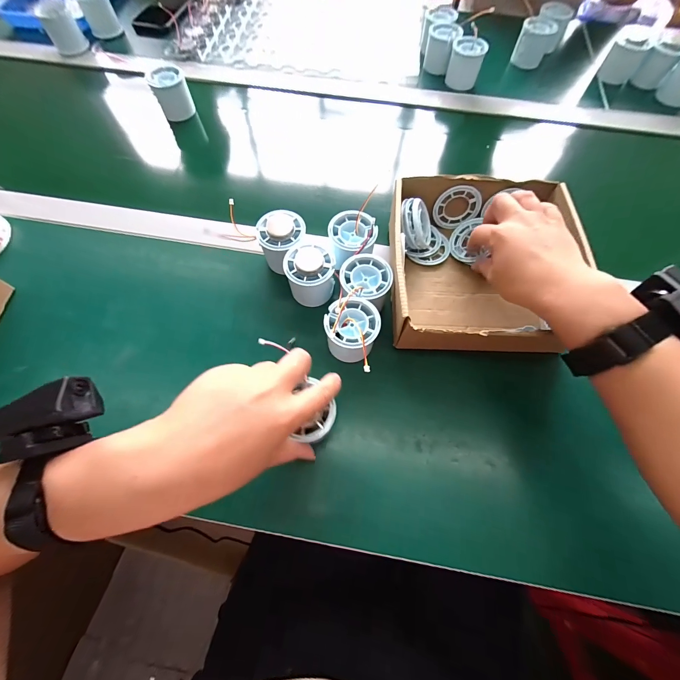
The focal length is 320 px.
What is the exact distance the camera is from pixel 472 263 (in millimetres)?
382

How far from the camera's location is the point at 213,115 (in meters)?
0.982

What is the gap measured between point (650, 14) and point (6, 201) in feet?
5.755

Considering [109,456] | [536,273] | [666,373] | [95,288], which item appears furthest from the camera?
[95,288]

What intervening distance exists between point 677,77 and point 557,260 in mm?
560

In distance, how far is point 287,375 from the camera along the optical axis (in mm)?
236

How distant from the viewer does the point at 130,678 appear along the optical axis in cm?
75.9

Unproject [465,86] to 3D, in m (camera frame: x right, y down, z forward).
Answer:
(0.216, -0.438, 0.545)

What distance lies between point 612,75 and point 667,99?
99mm

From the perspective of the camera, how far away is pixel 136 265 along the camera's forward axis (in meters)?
0.394

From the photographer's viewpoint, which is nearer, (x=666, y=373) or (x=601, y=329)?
(x=666, y=373)

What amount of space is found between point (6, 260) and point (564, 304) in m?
0.619

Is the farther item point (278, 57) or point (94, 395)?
point (278, 57)

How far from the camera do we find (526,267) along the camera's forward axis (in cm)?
27.9

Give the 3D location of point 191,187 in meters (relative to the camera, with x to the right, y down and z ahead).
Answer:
(-0.518, -0.532, 1.098)

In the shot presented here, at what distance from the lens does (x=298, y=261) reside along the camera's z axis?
1.103 feet

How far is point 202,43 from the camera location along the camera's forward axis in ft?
1.884

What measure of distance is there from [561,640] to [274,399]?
1.068 metres

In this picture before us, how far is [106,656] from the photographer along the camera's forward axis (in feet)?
2.540

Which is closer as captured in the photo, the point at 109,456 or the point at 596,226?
the point at 109,456

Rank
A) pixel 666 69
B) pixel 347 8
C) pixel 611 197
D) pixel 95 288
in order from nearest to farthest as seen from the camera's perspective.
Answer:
pixel 95 288, pixel 666 69, pixel 347 8, pixel 611 197

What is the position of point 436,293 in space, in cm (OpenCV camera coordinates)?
(11.8, -5.7, 38.5)

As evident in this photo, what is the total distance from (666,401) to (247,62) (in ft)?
2.445
